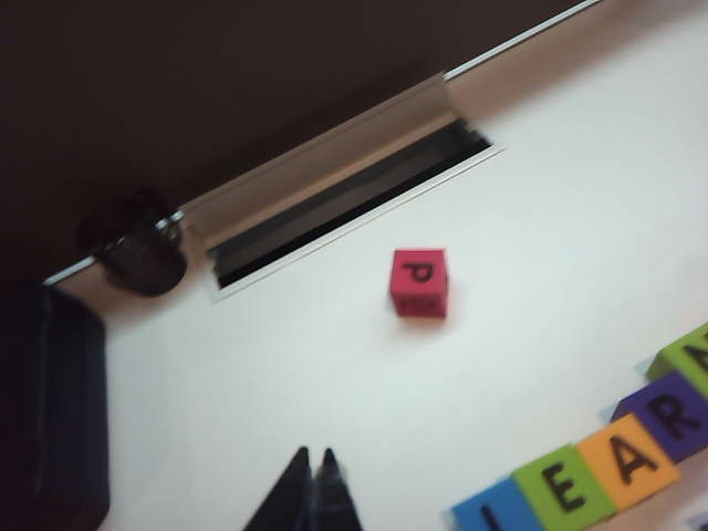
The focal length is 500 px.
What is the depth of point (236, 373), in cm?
51.3
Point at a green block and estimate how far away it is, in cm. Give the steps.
Location: (566, 498)
Opposite edges: (534, 510), (593, 475)
Size in pixels = √((593 − 534)² + (510 − 475)²) = 69 px
Physical size ≈ 4.7 cm
Distance from the camera = focal length × physical size / size in pixels = 500 × 4.7 / 69 = 34.1 cm
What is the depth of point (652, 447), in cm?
34.4
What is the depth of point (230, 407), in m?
0.49
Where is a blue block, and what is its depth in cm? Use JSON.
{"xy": [502, 508], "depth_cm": 34.4}
